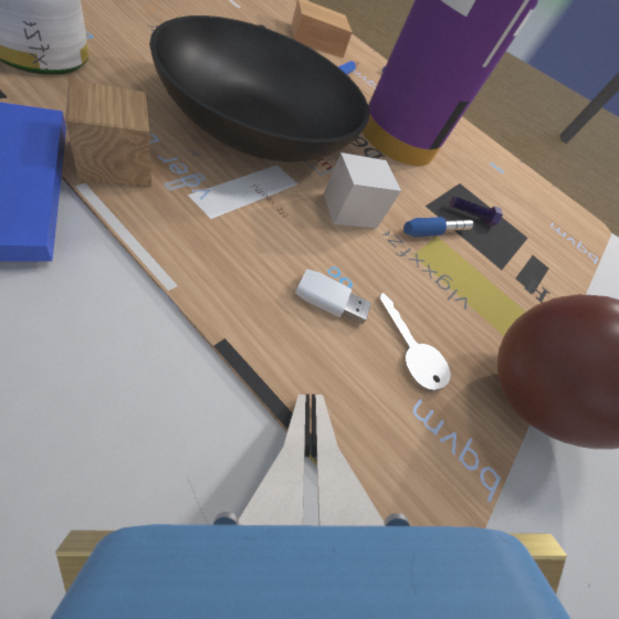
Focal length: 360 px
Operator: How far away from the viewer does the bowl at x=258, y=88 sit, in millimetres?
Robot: 260 mm
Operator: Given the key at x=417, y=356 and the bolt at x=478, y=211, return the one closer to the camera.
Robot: The key
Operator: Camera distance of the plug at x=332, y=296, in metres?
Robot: 0.171 m
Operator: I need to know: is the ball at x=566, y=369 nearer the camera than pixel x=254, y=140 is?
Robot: Yes
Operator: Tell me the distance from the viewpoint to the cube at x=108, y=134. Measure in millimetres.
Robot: 154 mm
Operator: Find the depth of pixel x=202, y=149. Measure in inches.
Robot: 8.3 in
